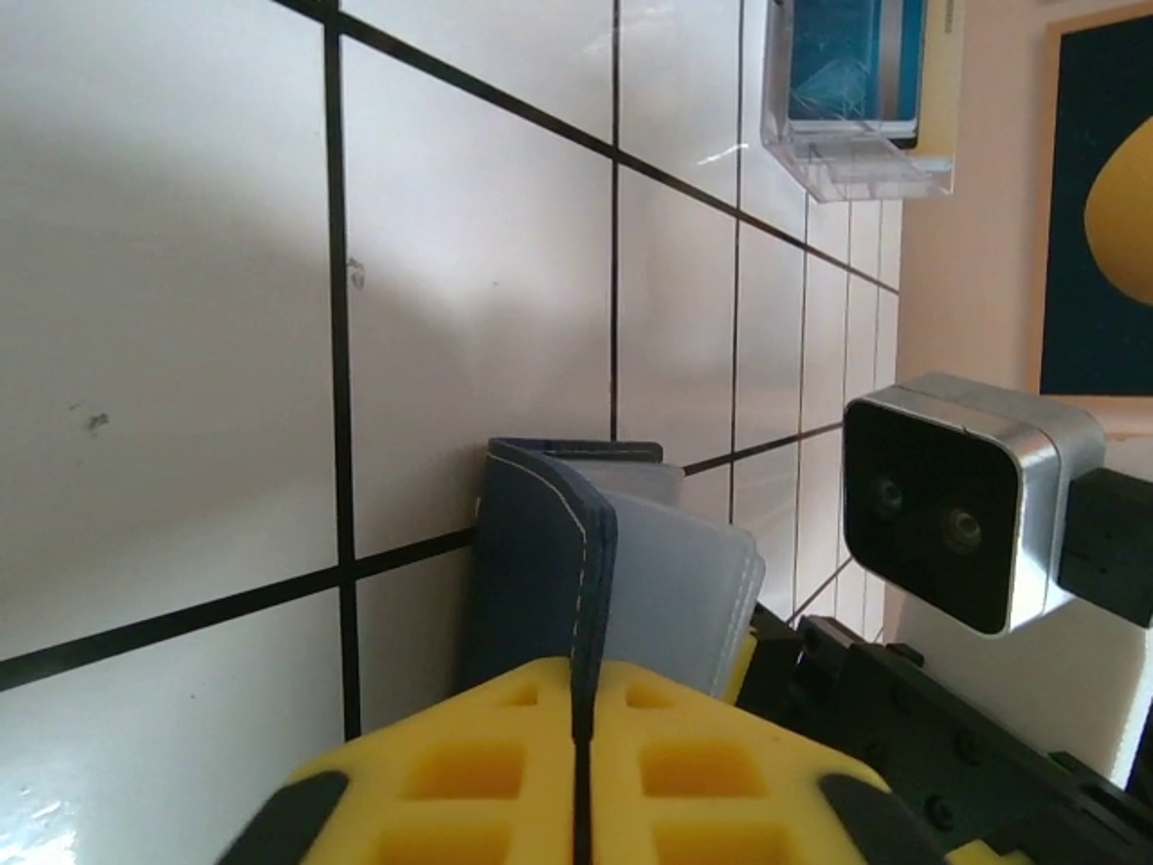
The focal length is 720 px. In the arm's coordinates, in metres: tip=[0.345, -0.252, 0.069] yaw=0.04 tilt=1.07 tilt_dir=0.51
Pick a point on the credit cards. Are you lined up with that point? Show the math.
Credit cards: at (856, 63)
Spot straight below the gripper: (295, 621)
Error right in the picture: about 0.250 m
Error up in the picture: about 0.182 m
Picture right, in the arm's axes = (cos(yaw), sin(yaw)) = (cos(0.04), sin(0.04)) = (0.999, 0.040)
Picture up, in the arm's axes = (-sin(yaw), cos(yaw)) = (-0.040, 0.999)
Move = error right * picture right + error up * picture up = 0.250 * (0.999, 0.040) + 0.182 * (-0.040, 0.999) = (0.242, 0.192) m
Goal = tip + move = (0.345, -0.252) + (0.242, 0.192) = (0.587, -0.060) m
Distance to move = sqrt(0.242^2 + 0.192^2) = 0.309 m
Lined up (within 0.02 m)? 0.309 >= 0.02, so no
